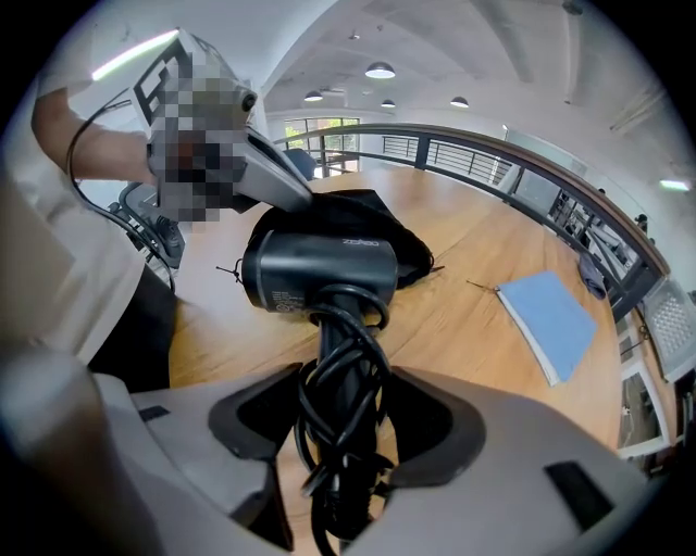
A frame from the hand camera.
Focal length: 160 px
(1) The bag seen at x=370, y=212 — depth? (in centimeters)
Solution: 14.0
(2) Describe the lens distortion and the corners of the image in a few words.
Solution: Strong fisheye distortion, dark corners
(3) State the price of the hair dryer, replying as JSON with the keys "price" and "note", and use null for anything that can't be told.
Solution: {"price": null, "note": "The price can't be told from the photo."}
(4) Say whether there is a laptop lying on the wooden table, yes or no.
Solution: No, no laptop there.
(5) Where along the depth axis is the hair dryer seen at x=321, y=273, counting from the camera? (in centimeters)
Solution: 11.8
